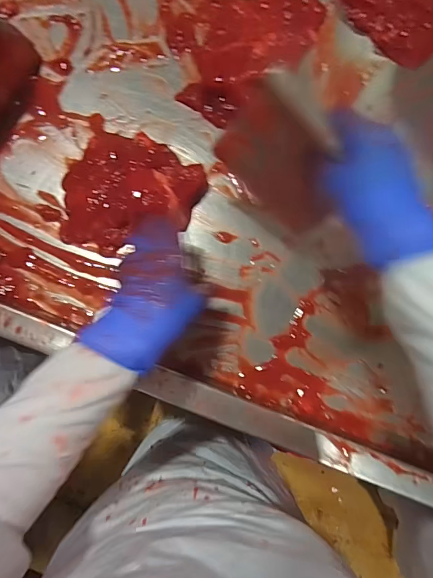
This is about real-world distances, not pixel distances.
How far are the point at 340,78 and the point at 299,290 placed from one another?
0.316 meters

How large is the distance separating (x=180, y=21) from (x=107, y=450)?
113.2 centimetres

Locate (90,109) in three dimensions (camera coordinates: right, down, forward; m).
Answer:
(-0.171, -0.244, 0.567)

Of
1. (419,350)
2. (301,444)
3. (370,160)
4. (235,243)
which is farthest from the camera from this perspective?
(235,243)

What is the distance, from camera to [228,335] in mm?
522

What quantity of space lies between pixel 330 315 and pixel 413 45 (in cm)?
41.0

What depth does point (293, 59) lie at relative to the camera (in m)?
0.580

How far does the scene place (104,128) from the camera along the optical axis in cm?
56.5

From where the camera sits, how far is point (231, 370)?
1.714ft

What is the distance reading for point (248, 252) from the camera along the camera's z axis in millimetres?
543

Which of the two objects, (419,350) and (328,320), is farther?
(328,320)

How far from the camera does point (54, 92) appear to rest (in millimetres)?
568

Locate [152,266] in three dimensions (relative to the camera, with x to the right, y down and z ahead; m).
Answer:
(-0.062, -0.021, 0.390)

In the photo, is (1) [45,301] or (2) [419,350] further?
(1) [45,301]

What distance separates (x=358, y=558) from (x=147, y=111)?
55.30 inches

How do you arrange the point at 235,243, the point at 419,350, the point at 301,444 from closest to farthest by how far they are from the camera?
the point at 419,350 < the point at 301,444 < the point at 235,243

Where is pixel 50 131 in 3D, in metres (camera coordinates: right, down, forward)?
(-0.223, -0.211, 0.563)

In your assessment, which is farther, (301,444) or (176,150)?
(176,150)

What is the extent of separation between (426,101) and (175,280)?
0.462m

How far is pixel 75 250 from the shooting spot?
537 mm

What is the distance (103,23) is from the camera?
1.932ft

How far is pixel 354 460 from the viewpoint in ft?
1.574

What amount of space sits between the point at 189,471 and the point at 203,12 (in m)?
0.639
